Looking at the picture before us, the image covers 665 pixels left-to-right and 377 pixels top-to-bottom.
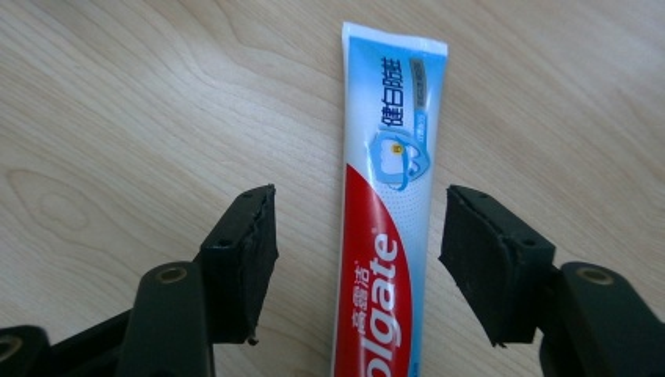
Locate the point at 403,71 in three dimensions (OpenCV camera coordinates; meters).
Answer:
(0.036, -0.059, 0.172)

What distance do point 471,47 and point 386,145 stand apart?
0.09m

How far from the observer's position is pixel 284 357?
0.16 meters

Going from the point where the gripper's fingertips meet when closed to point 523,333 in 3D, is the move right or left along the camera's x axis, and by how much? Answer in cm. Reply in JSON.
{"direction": "right", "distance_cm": 3.1}

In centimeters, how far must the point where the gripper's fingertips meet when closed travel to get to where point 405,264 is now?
4.9

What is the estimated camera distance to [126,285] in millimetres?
158

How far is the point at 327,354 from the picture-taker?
16.2 centimetres

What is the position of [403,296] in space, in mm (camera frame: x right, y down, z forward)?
(31, 46, 145)

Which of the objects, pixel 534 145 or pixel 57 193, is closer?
pixel 57 193

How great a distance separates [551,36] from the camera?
7.81 inches

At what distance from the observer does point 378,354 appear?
0.462 feet

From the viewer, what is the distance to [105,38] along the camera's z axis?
175 millimetres

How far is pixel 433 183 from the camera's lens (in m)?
0.18

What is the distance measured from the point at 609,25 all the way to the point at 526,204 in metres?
0.12

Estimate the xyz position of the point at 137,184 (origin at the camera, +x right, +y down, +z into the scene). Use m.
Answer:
(-0.095, -0.002, 0.165)

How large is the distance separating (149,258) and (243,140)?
7.2cm

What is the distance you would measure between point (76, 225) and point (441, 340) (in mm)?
185

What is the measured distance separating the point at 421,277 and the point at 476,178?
0.07 m

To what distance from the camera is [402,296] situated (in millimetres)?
144

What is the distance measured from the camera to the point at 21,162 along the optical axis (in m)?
0.16

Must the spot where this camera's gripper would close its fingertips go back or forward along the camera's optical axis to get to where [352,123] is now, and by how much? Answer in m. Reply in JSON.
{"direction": "forward", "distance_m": 0.048}

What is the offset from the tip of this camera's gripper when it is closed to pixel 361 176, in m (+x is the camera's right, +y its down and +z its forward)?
(0.004, -0.012, 0.039)

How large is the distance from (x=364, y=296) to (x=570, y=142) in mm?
148

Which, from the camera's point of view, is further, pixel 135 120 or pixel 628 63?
pixel 628 63
